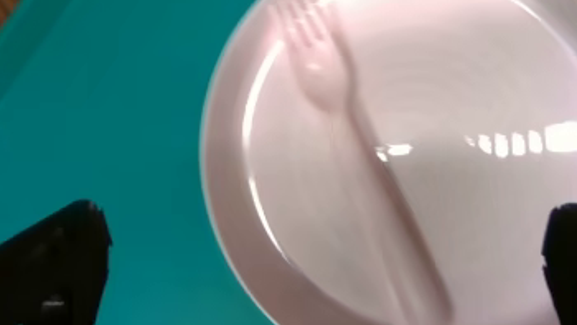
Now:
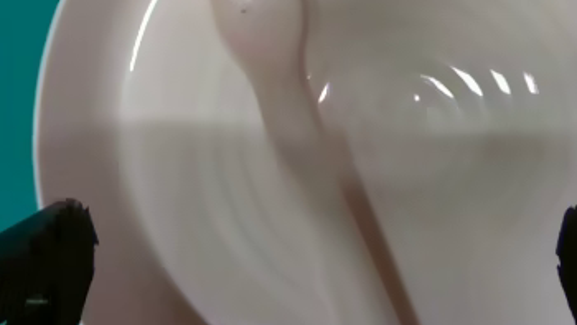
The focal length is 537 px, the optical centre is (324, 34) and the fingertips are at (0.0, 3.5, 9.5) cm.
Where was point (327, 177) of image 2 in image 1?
[373, 179]
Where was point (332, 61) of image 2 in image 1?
[370, 102]
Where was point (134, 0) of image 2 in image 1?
[252, 76]
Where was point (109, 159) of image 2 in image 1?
[240, 174]
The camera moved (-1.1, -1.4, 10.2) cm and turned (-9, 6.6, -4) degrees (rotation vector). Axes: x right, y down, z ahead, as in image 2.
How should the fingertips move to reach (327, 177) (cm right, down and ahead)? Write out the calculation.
In image 1: (373, 179)
Lens distortion: small
Corrected for the turn = (373, 179) rotated by (9, -6.6, 4) degrees = (303, 92)
Disparity in y = 92 - 177 = -85 px
Pixels from centre = 92 - 34 = 58 px
Depth = (focal length * move down - pixels from centre * move ahead) / disparity = (537 * (-1.4) - 58 * 10.2) / (-85) = (-751.8 - 591.6) / (-85) = -1343.4 / (-85) = 15.8 cm
Right of the camera = (x - centre x) * depth / focal length = (327 - 324) * 15.8 / 537 = 0.1 cm
Down from the camera = (y - centre y) * depth / focal length = (177 - 34) * 15.8 / 537 = 4.2 cm
From the fingertips = (right, down, depth) - fingertips = (0.1, 4.2, 15.8) - (0.0, 3.5, 9.5) = (0.1, 0.7, 6.3) cm
Between the fingers? no
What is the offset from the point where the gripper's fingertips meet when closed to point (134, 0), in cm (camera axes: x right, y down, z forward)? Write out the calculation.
In image 1: (252, 76)
Lens distortion: small
Corrected for the turn = (252, 76) rotated by (9, -6.6, 4) degrees = (188, -16)
Disparity in x = 188 - 134 = 54 px
Pixels from centre = 188 - 324 = -136 px
Depth = (focal length * move right - pixels from centre * move ahead) / disparity = (537 * (-1.1) - (-136) * 10.2) / 54 = (-590.7 - (-1387.2)) / 54 = 796.5 / 54 = 14.8 cm
Right of the camera = (x - centre x) * depth / focal length = (134 - 324) * 14.8 / 537 = -5.2 cm
Down from the camera = (y - centre y) * depth / focal length = (0 - 34) * 14.8 / 537 = -0.9 cm
From the fingertips = (right, down, depth) - fingertips = (-5.2, -0.9, 14.8) - (0.0, 3.5, 9.5) = (-5.2, -4.4, 5.3) cm
Between the fingers? no
